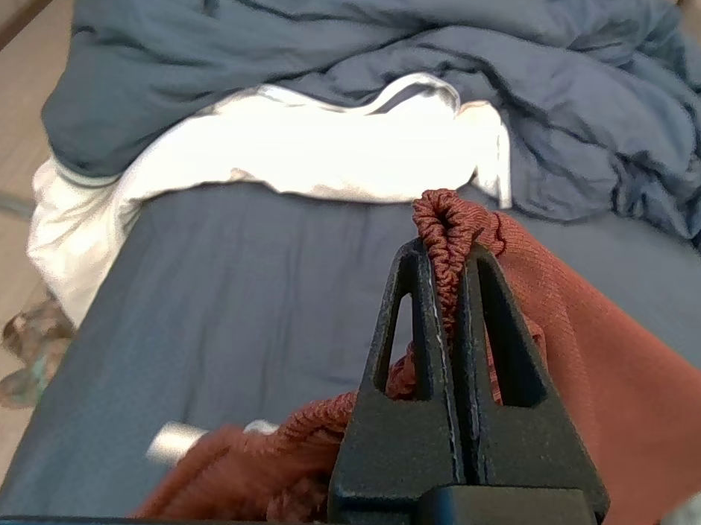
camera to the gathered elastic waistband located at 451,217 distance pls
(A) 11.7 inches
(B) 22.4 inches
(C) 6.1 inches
C
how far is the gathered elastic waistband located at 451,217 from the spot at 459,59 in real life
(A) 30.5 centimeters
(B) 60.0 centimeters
B
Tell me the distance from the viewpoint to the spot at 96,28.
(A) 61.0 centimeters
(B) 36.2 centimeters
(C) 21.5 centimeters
A
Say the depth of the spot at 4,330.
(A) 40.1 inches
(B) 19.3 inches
A
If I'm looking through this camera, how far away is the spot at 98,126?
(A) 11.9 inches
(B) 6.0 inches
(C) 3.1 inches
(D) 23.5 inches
D
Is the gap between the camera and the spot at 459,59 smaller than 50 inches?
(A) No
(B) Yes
B
